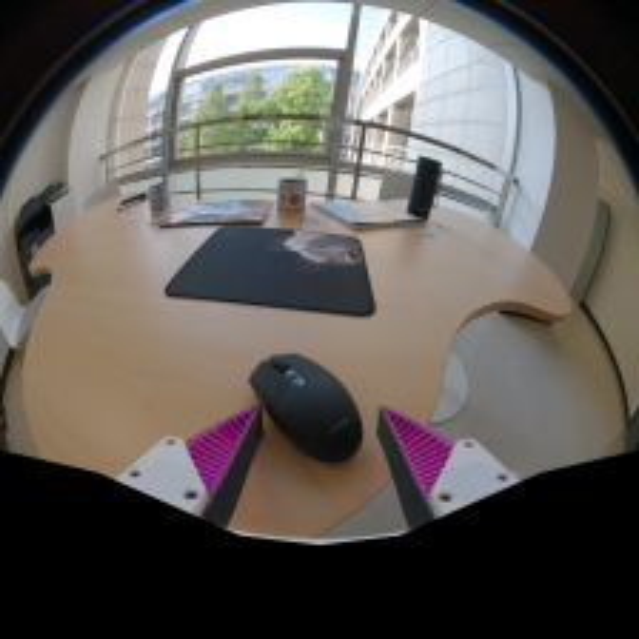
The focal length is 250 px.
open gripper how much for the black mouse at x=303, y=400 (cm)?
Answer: The span of the black mouse at x=303, y=400 from edge to edge is 5.8 cm.
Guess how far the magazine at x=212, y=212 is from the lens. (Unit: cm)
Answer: Looking through the camera, the magazine at x=212, y=212 is about 55.4 cm away.
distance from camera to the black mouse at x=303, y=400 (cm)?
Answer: Relative to the camera, the black mouse at x=303, y=400 sits at a depth of 17.4 cm.
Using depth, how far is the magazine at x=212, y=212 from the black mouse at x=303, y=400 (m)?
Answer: The distance of the magazine at x=212, y=212 from the black mouse at x=303, y=400 is about 0.567 m.
